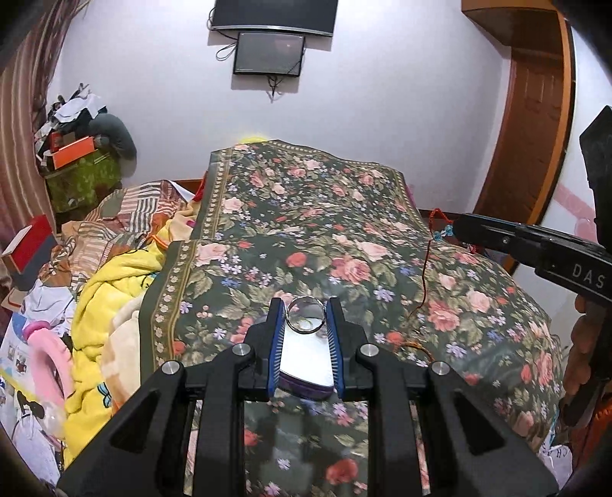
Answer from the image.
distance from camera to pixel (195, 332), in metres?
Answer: 0.226
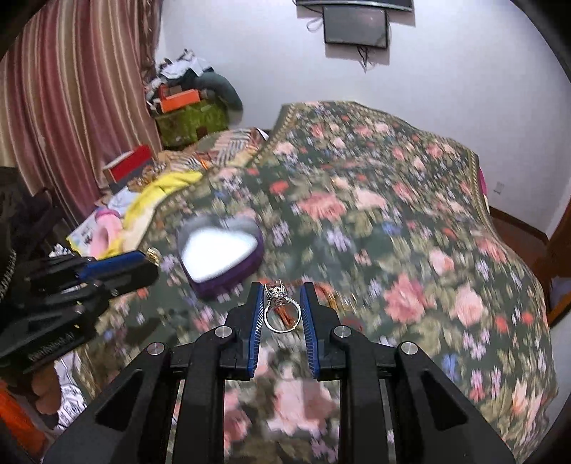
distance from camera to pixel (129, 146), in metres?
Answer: 1.368
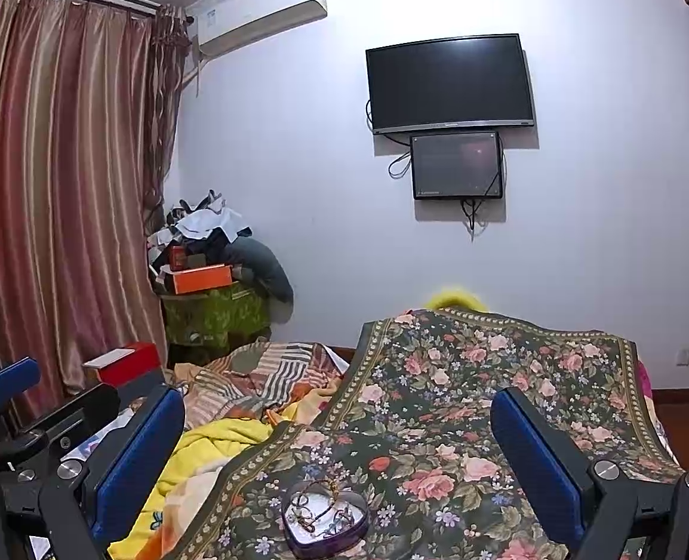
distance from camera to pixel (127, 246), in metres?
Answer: 1.714
